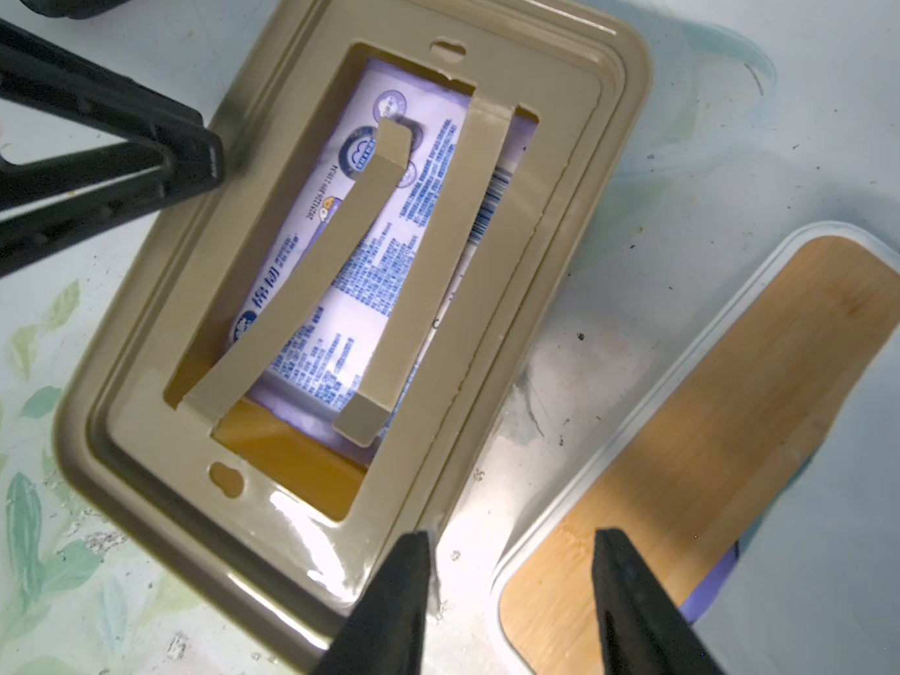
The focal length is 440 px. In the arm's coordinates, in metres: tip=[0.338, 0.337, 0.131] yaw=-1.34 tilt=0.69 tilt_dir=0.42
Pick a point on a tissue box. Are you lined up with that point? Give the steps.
Tissue box: pixel (139, 339)
Spot straight below the gripper: (538, 469)
Offset right in the picture ≈ -0.157 m
Offset up in the picture ≈ 0.049 m
Picture right, in the arm's axes = (cos(yaw), sin(yaw)) = (cos(-1.34), sin(-1.34)) = (0.229, -0.973)
Picture up, in the arm's axes = (-sin(yaw), cos(yaw)) = (0.973, 0.229)
Move = offset right × picture right + offset up × picture up = -0.157 × (0.229, -0.973) + 0.049 × (0.973, 0.229) = (0.012, 0.164) m
Target = tip + move = (0.338, 0.337) + (0.012, 0.164) = (0.350, 0.501) m
Length of the move = √(0.012² + 0.164²) = 0.164 m
Lined up (within 0.02 m)? 0.164 ≥ 0.02, so no
